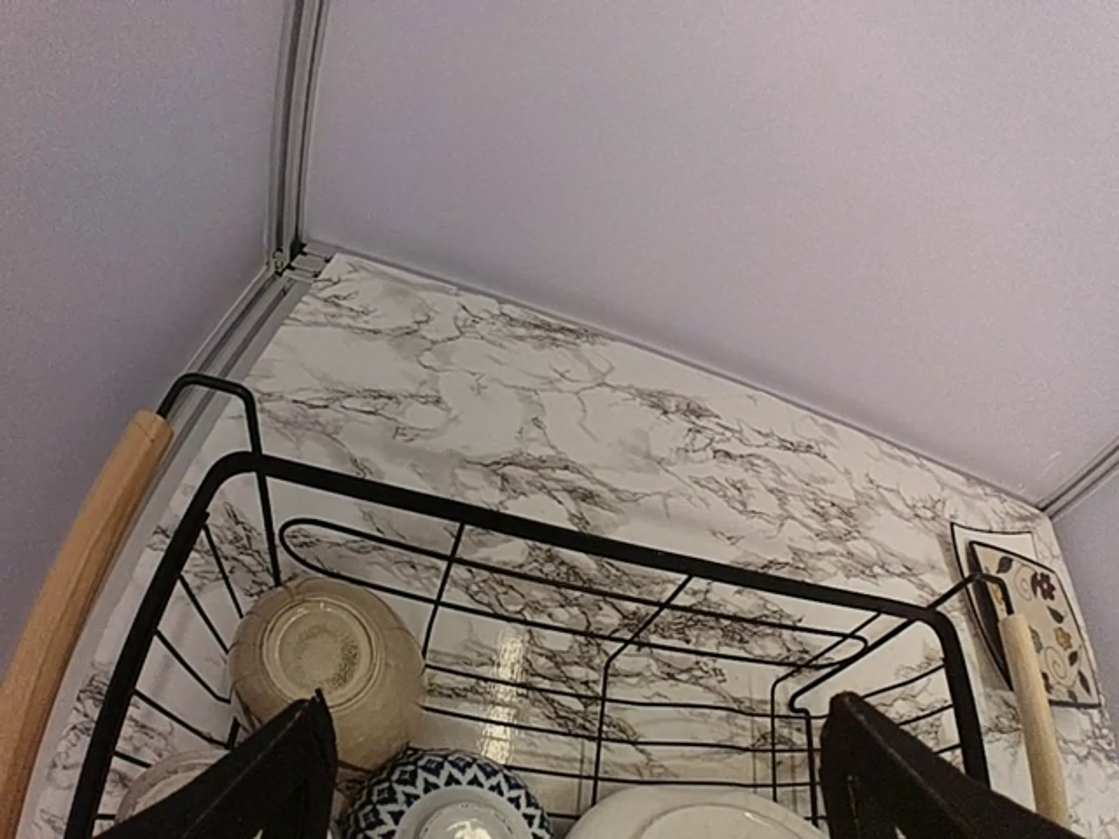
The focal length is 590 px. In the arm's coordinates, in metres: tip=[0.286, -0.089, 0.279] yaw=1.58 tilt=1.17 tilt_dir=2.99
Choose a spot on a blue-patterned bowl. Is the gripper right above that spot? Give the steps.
Blue-patterned bowl: at (437, 794)
Where the gripper would land: (434, 805)
Error right in the picture ≈ 0.001 m
Error up in the picture ≈ 0.006 m
Picture right, in the arm's axes = (cos(yaw), sin(yaw)) = (cos(1.58), sin(1.58)) = (-0.009, 1.000)
Picture up, in the arm's axes = (-sin(yaw), cos(yaw)) = (-1.000, -0.009)
Move = error right * picture right + error up * picture up = 0.001 * (-0.009, 1.000) + 0.006 * (-1.000, -0.009) = (-0.006, 0.001) m
New position = tip + move = (0.286, -0.089) + (-0.006, 0.001) = (0.280, -0.088) m
Distance to move = sqrt((-0.006)^2 + 0.001^2) = 0.006 m
Lined up (within 0.02 m)? 0.006 < 0.02, so yes
